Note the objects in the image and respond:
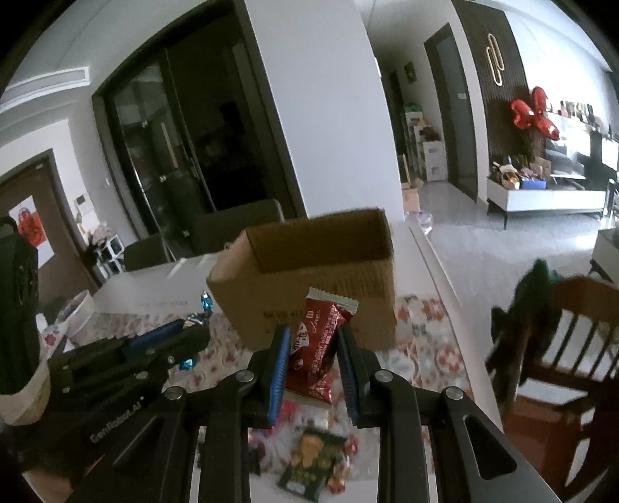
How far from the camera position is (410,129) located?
3.058 meters

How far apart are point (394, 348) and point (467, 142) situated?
2.919 meters

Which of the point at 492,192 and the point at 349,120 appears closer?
the point at 349,120

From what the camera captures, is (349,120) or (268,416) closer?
(268,416)

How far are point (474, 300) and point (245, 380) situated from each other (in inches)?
58.54

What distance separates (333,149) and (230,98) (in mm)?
823

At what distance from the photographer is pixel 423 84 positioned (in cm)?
252.3

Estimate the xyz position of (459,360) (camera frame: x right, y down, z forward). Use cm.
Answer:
(19.4, 12.4, 25.5)

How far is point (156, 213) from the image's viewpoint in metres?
1.710

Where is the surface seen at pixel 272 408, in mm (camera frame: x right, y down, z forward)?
(-13, 47, 68)

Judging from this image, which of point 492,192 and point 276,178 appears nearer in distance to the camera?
point 276,178

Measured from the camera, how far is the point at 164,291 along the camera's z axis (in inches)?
24.63

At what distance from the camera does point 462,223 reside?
1879 mm

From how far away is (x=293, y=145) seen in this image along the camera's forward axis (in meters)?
1.217

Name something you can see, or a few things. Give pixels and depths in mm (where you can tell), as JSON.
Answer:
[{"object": "wooden chair", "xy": [561, 347]}, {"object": "dark red snack packet", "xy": [321, 340], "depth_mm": 114}]

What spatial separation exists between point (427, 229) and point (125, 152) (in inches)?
98.46

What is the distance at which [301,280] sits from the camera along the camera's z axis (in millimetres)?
250

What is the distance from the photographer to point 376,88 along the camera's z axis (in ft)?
3.217
